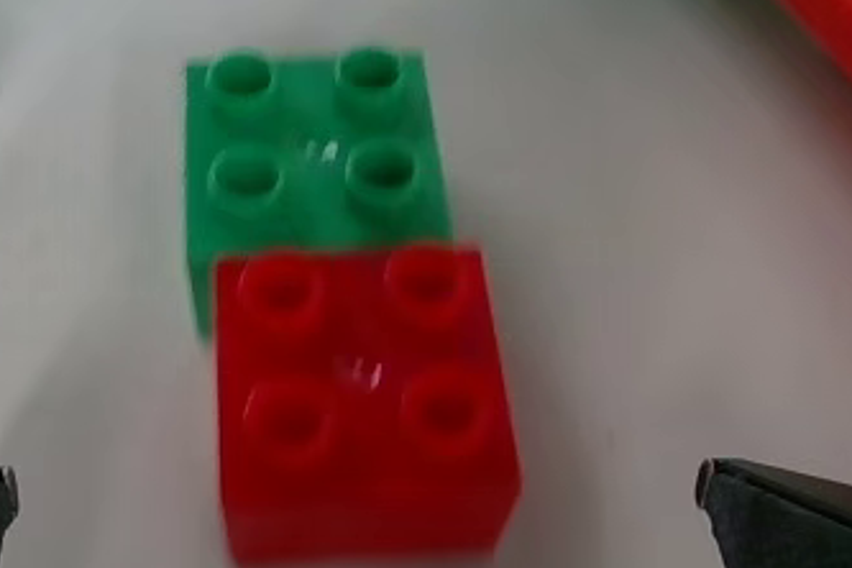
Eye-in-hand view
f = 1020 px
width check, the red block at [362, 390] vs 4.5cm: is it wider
No
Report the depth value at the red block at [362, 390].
The camera is separated from the red block at [362, 390] by 10.9cm.
